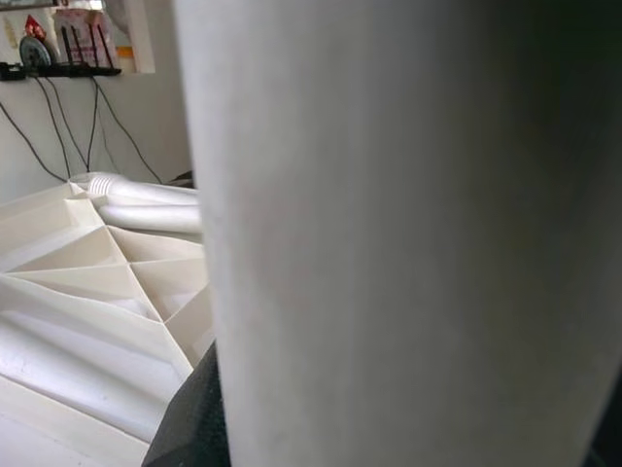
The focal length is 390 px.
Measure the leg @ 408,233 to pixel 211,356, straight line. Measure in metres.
0.046 m
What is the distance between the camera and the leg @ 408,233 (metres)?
0.048 m
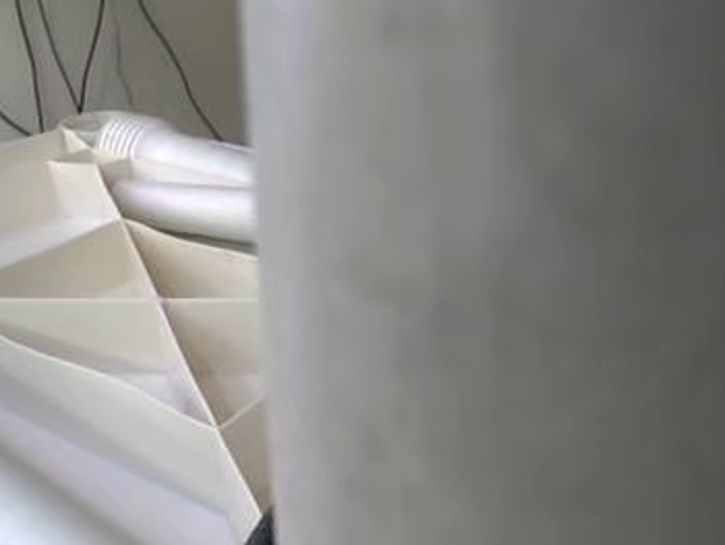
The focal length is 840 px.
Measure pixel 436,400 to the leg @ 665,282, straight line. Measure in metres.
0.018 m
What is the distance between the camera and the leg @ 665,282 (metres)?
0.054 m
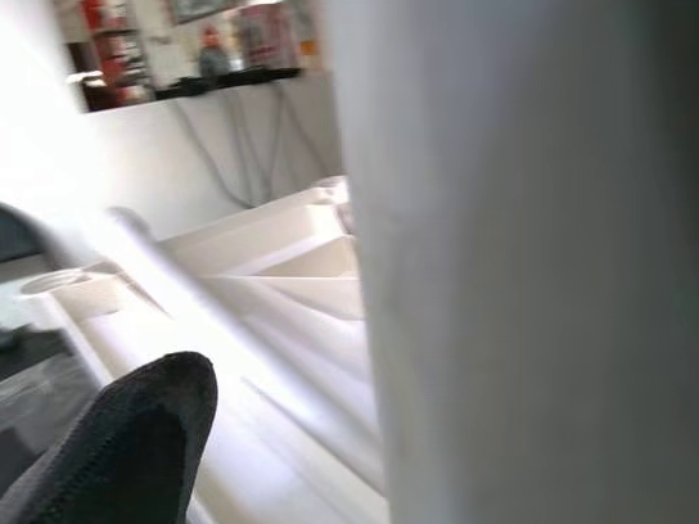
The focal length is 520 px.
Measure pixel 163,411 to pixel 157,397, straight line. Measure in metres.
0.002 m
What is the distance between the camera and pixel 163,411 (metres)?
0.076 m
